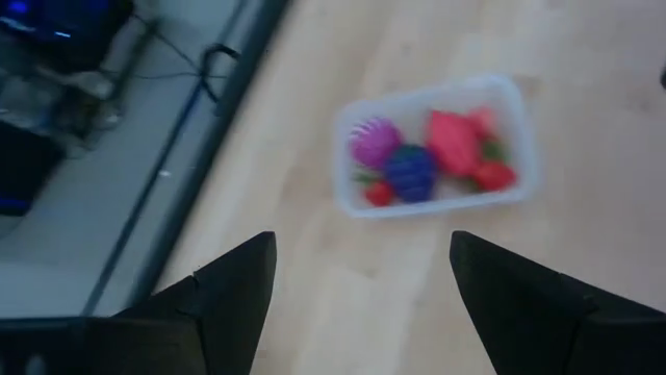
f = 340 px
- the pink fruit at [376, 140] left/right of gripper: Right
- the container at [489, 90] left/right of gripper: Right
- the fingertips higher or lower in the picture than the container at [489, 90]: Lower
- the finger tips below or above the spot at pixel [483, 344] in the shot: Above
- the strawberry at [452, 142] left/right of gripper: Right
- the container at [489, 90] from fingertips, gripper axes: Right 13.4 cm, then up 3.7 cm, then forward 23.3 cm
